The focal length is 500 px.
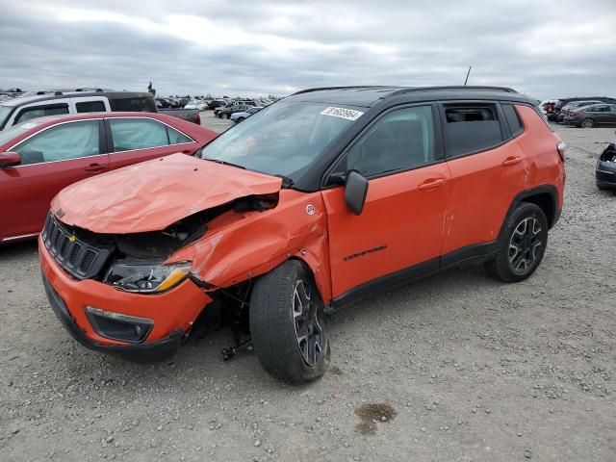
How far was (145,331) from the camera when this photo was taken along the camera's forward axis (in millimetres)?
2637

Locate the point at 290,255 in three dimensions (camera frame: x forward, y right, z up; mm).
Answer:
(2936, -105, -145)

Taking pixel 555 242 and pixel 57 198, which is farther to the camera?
pixel 555 242

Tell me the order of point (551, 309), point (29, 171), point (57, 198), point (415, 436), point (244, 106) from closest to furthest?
1. point (415, 436)
2. point (57, 198)
3. point (551, 309)
4. point (29, 171)
5. point (244, 106)

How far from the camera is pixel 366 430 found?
2.67m

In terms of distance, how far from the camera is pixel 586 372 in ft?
10.6

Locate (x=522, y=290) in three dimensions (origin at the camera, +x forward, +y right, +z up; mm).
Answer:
(4492, 1939, -536)

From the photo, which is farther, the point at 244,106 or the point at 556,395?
the point at 244,106

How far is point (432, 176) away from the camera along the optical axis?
142 inches

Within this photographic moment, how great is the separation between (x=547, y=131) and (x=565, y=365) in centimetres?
228

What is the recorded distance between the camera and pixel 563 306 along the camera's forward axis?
13.7ft

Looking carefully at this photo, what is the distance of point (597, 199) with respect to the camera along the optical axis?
8.03m

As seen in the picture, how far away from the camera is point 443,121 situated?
12.6 ft

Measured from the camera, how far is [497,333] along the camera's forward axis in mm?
3727

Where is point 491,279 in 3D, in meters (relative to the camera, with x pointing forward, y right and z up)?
(4.69, 1.73, -0.46)

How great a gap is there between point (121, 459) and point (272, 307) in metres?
1.06

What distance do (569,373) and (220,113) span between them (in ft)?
139

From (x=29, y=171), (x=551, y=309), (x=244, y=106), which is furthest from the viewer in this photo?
(x=244, y=106)

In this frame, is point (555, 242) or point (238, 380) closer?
point (238, 380)

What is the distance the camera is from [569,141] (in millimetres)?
17328

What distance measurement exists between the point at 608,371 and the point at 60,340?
12.3 ft

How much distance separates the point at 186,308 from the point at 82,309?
570mm

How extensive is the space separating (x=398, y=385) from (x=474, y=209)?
5.21ft
